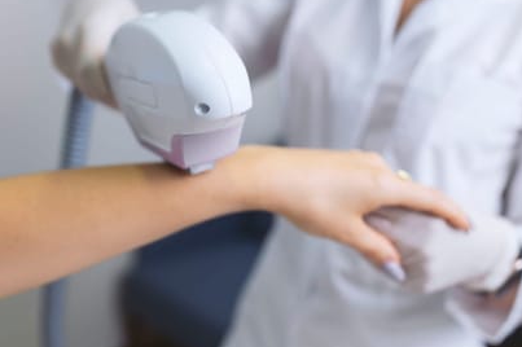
### 160mm of clearance, enough for the laser hair removal handpiece @ <179, 87>? (yes/no)
yes

### I need to know which of the laser hair removal handpiece @ <179, 87> and the white latex glove @ <450, 250> is farther from the camera. Reply in plain English.
The white latex glove lies farther out.

